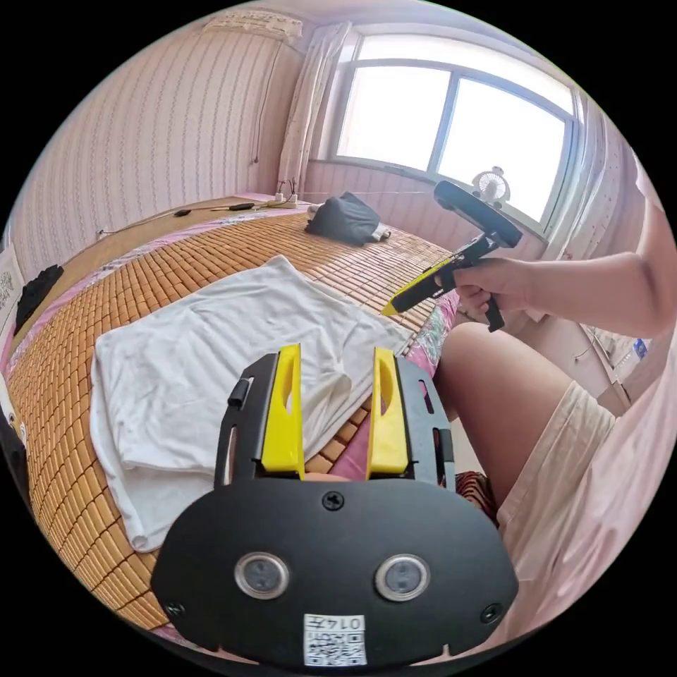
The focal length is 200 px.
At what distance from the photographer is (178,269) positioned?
36.2 centimetres

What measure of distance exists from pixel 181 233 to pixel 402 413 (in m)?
0.913

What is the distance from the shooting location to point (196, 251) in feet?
1.419

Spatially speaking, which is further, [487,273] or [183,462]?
[487,273]

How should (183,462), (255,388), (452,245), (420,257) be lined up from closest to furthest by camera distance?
1. (255,388)
2. (183,462)
3. (420,257)
4. (452,245)

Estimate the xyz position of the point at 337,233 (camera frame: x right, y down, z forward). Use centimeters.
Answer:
(-1.2, -37.1, 59.7)

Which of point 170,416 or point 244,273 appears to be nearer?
point 170,416

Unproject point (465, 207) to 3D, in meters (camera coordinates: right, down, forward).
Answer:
(0.145, -0.160, 0.170)

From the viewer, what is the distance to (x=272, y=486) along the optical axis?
0.157 feet

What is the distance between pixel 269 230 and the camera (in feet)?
1.972

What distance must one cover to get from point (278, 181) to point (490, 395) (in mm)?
2170

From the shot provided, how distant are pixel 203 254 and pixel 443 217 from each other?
146.0cm

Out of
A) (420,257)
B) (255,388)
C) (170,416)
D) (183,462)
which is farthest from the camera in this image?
(420,257)

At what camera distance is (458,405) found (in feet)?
0.913

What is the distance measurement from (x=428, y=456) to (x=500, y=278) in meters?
0.222

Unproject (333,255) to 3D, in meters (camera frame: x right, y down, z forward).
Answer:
(-0.021, -0.238, 0.497)

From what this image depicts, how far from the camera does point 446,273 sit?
0.690 ft

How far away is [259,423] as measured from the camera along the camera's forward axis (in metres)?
0.072

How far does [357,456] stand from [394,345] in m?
0.172

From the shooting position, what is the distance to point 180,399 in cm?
17.5

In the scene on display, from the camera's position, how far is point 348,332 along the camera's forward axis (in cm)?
29.6

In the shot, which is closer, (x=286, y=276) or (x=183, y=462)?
(x=183, y=462)

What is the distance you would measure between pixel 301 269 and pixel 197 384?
0.319 m
